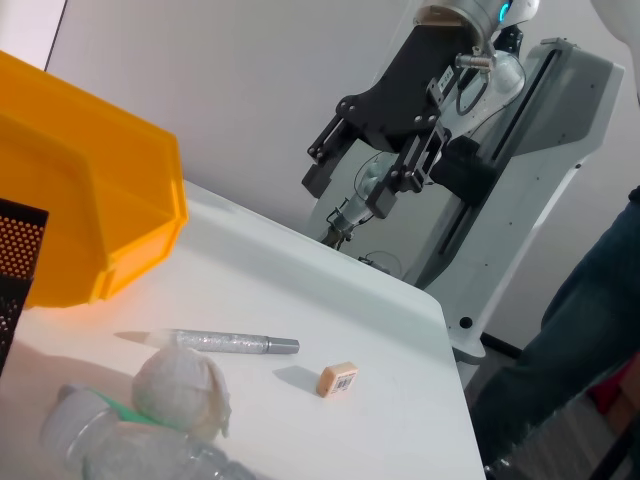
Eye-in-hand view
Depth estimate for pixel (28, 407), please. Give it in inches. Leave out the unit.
13.0

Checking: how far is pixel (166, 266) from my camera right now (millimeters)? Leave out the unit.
554

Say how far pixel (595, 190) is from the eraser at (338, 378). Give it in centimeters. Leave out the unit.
236.8

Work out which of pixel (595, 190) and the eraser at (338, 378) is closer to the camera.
eraser at (338, 378)

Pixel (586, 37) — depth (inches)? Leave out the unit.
88.5

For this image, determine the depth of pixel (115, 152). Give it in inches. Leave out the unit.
19.5

